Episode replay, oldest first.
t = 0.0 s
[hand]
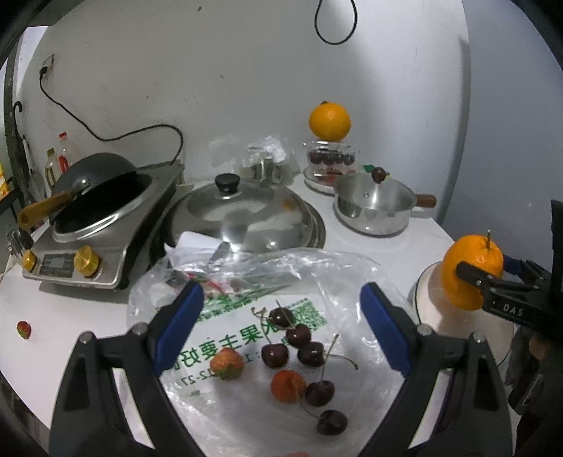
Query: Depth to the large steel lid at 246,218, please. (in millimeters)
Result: Approximately 325 mm.
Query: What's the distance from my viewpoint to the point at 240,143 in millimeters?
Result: Approximately 575 mm.
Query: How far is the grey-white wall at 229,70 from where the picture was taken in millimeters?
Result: Approximately 454 mm.
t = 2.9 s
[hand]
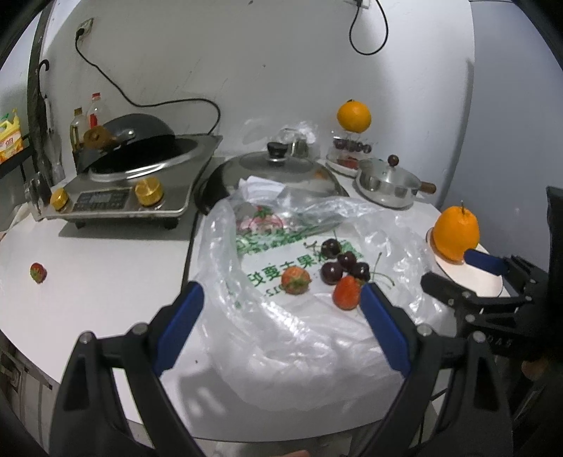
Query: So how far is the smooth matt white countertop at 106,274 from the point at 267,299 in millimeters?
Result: Approximately 239 mm.
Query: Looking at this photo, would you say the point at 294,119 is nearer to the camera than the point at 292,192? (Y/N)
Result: N.
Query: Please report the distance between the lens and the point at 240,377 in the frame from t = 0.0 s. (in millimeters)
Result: Approximately 181 mm.
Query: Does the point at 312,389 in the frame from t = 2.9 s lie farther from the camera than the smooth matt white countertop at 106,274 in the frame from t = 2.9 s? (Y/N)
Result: N.
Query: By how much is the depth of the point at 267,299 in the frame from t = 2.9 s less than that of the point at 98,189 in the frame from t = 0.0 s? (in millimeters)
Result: 138 mm.
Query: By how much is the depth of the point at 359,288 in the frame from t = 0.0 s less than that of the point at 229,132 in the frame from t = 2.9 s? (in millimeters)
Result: 408 mm.
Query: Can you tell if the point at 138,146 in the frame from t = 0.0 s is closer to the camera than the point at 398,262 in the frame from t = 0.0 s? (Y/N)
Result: N.
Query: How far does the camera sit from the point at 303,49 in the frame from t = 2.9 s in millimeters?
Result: Approximately 494 mm.
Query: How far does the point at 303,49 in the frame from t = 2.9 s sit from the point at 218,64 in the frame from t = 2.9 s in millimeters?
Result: Approximately 263 mm.
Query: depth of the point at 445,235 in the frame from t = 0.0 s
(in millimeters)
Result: Approximately 366 mm.
